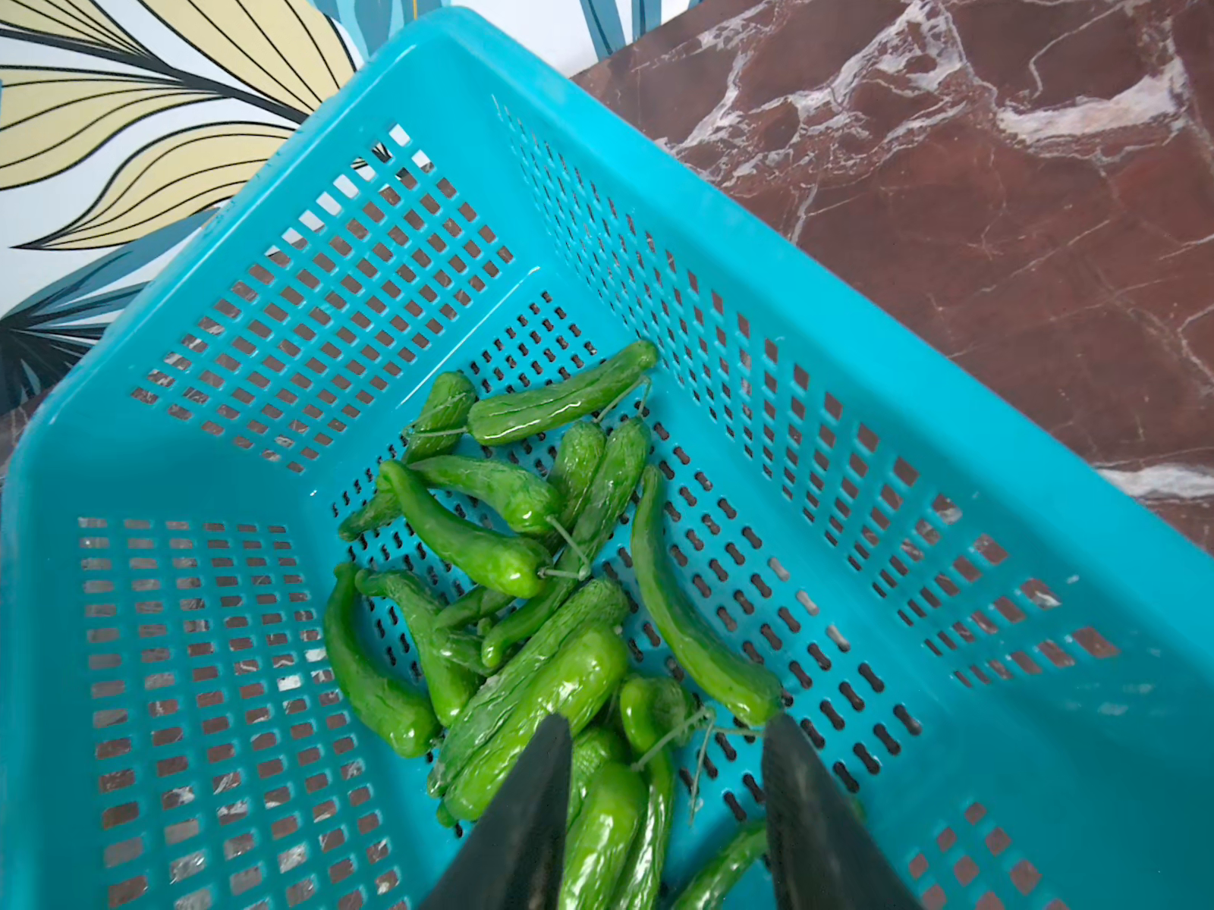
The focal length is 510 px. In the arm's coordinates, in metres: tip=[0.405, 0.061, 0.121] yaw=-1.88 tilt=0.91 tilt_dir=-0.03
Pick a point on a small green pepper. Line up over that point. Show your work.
Small green pepper: pixel (394, 709)
Spot straight below the gripper: (752, 715)
Error right in the image ≈ -0.149 m
Error up in the image ≈ -0.003 m
Image right, in the arm's axes = (cos(yaw), sin(yaw)) = (cos(-1.88), sin(-1.88)) = (-0.304, -0.953)
Image up, in the arm's axes = (-sin(yaw), cos(yaw)) = (0.953, -0.304)
Move = error right · image right + error up · image up = -0.149 · (-0.304, -0.953) + (-0.003) · (0.953, -0.304) = (0.042, 0.143) m
Goal = tip + move = (0.405, 0.061) + (0.042, 0.143) = (0.447, 0.204) m
Length of the move = √(0.042² + 0.143²) = 0.149 m
Lined up before the move (within 0.02 m)? 0.149 ≥ 0.02, so no
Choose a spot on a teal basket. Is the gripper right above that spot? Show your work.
Teal basket: pixel (419, 244)
Spot straight below the gripper: (752, 715)
Error right in the image ≈ -0.154 m
Error up in the image ≈ 0.202 m
Image right, in the arm's axes = (cos(yaw), sin(yaw)) = (cos(-1.88), sin(-1.88)) = (-0.304, -0.953)
Image up, in the arm's axes = (-sin(yaw), cos(yaw)) = (0.953, -0.304)
Move = error right · image right + error up · image up = -0.154 · (-0.304, -0.953) + 0.202 · (0.953, -0.304) = (0.239, 0.085) m
Goal = tip + move = (0.405, 0.061) + (0.239, 0.085) = (0.644, 0.146) m
Length of the move = √(0.239² + 0.085²) = 0.254 m
Lined up (within 0.02 m)? 0.254 ≥ 0.02, so no
